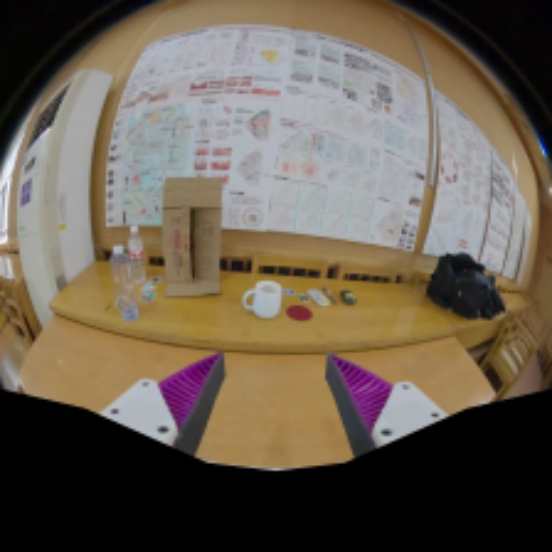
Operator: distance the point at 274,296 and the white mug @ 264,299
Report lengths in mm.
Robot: 31mm
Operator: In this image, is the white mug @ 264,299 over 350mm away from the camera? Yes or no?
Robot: yes
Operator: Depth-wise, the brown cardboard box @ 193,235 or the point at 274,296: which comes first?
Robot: the point at 274,296
